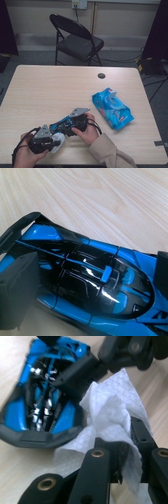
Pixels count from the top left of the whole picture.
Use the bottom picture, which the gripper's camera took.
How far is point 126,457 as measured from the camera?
76mm

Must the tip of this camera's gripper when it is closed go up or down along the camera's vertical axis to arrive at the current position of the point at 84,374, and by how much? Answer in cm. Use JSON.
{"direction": "up", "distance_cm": 4.2}

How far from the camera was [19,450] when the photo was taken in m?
0.14

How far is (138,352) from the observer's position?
3.46 inches

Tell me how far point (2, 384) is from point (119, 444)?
6.23 inches

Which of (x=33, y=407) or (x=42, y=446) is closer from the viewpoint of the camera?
(x=42, y=446)

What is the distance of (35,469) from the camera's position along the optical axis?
137mm

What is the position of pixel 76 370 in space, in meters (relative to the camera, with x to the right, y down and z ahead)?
(-0.005, -0.036, 0.112)

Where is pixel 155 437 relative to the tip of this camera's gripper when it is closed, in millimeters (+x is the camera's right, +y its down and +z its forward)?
(47, 10, 38)

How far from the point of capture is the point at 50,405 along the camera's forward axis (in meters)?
0.13

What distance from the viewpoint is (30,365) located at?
0.16m

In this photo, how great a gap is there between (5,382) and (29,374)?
2.04 inches

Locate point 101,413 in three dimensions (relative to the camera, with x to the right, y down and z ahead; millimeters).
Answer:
(10, -4, 80)

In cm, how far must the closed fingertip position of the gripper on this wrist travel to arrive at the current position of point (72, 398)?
5.2

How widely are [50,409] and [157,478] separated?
9.8 centimetres

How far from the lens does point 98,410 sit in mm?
80

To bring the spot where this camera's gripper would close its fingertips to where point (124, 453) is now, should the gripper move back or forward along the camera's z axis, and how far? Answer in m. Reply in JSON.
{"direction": "back", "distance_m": 0.034}

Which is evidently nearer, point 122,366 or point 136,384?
point 122,366

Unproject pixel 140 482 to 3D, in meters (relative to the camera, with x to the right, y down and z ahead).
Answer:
(0.028, 0.031, 0.071)

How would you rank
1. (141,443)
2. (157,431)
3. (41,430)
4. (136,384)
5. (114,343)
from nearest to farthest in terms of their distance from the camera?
(141,443)
(114,343)
(41,430)
(157,431)
(136,384)

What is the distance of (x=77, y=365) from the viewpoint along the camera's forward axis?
0.365 feet

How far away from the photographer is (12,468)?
138 millimetres

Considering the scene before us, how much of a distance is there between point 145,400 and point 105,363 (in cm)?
8.7

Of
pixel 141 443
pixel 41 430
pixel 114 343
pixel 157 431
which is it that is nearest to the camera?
pixel 141 443

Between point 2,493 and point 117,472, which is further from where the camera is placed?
point 2,493

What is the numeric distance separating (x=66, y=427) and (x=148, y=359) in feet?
0.25
